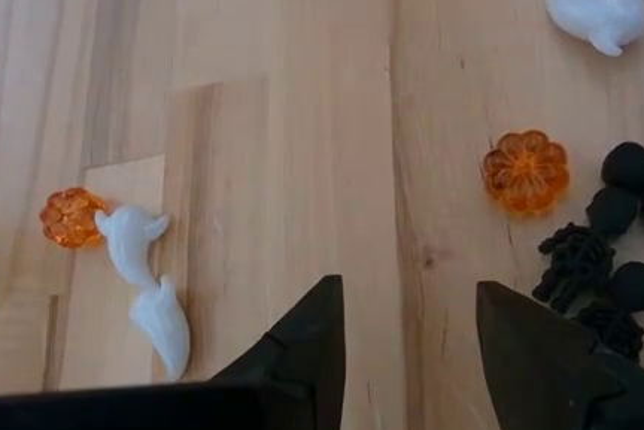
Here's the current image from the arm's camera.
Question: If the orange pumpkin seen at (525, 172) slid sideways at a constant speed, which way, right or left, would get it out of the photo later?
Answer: left

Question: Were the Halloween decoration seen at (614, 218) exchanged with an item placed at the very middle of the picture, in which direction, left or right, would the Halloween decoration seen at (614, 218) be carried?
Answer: left

